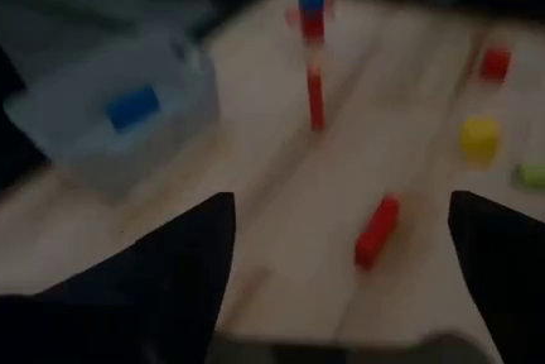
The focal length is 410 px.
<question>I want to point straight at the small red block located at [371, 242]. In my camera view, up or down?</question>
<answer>down</answer>
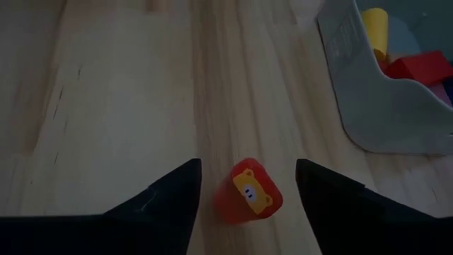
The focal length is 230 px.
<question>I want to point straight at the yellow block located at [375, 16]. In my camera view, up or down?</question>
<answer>up</answer>
